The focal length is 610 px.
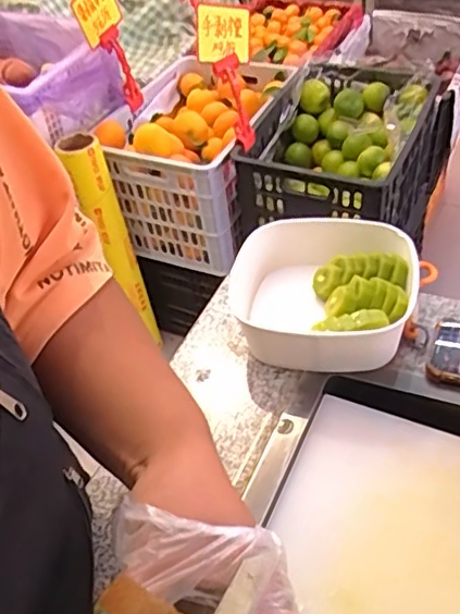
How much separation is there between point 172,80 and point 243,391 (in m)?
1.371

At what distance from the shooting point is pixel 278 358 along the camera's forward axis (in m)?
0.569

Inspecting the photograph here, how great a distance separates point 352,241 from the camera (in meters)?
0.659

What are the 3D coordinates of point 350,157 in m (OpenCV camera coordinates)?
(0.306, -0.354, 1.576)

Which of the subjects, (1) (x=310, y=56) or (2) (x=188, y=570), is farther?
(1) (x=310, y=56)

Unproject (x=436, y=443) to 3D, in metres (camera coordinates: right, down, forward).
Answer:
(0.183, 0.122, 0.515)

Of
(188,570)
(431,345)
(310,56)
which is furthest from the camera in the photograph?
(310,56)

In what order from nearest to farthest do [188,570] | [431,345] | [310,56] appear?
[188,570] → [431,345] → [310,56]

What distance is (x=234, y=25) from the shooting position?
134.6 centimetres

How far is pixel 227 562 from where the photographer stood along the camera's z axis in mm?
265

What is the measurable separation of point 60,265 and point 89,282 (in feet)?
0.064

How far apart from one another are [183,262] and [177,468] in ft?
4.538

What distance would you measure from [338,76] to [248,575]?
1.612 metres

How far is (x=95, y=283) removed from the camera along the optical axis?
385 millimetres

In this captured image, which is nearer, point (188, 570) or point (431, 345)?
point (188, 570)

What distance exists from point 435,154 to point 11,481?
1697mm

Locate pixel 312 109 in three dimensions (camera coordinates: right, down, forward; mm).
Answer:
(219, -485, 1652)

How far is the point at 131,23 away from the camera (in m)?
1.846

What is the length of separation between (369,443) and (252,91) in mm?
1349

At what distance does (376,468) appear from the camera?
49.7 cm

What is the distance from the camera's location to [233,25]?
4.417 feet

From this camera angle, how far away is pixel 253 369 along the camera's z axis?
59.1cm

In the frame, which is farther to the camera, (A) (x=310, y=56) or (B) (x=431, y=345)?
(A) (x=310, y=56)
